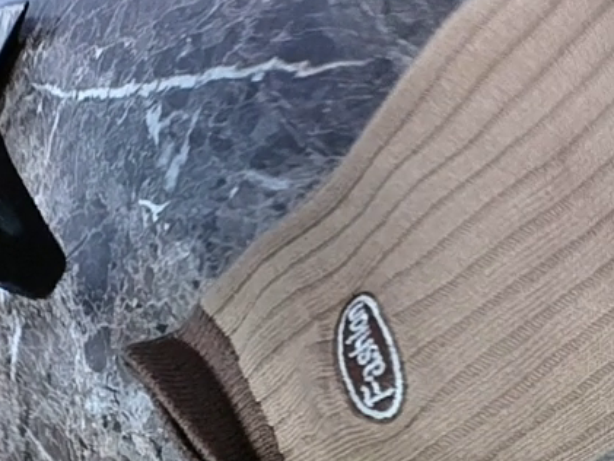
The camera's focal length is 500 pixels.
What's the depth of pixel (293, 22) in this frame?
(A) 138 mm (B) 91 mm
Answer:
(A) 138 mm
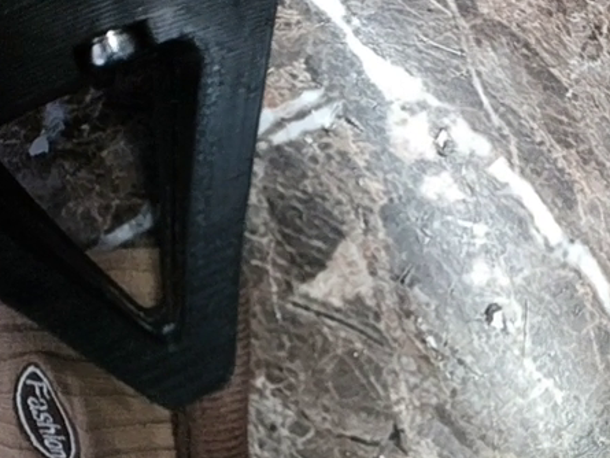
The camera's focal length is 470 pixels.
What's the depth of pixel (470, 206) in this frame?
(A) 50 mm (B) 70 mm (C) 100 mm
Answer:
(C) 100 mm
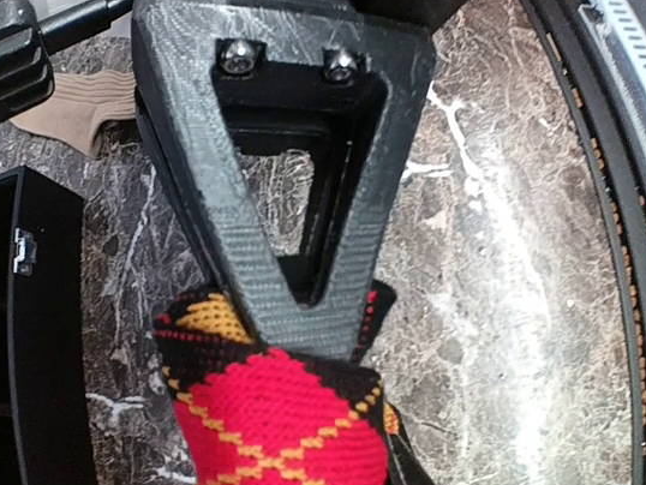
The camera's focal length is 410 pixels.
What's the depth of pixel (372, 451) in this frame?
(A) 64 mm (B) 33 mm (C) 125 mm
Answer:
(A) 64 mm
